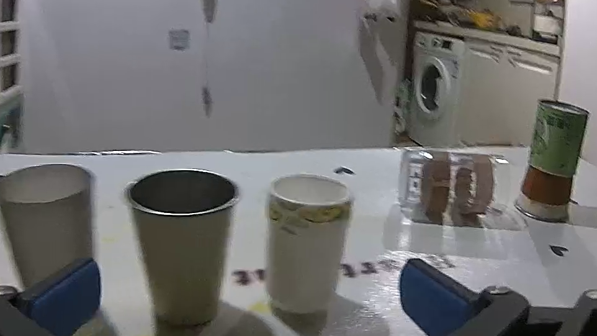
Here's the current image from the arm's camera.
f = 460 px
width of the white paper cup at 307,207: 5.7 centimeters
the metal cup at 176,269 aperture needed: 6.4 centimeters
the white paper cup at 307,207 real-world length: 11.0 centimeters
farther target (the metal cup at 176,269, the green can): The green can
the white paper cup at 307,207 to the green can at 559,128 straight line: 38.1 centimeters
